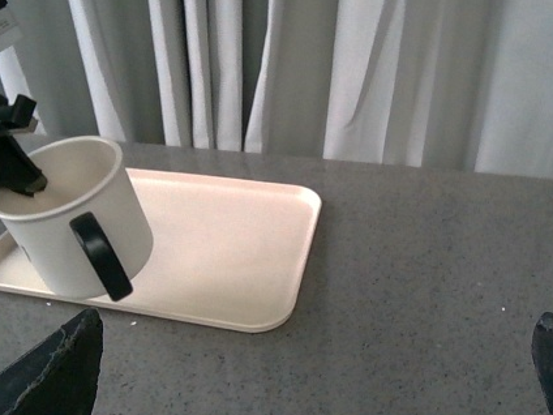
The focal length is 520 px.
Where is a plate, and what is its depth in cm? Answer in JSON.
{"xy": [236, 261], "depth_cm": 49.8}
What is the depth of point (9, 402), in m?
0.071
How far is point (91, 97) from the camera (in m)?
0.709
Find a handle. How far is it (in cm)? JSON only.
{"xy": [103, 256], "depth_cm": 34.1}
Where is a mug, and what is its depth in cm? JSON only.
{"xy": [74, 217], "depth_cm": 34.0}
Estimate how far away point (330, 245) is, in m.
0.521
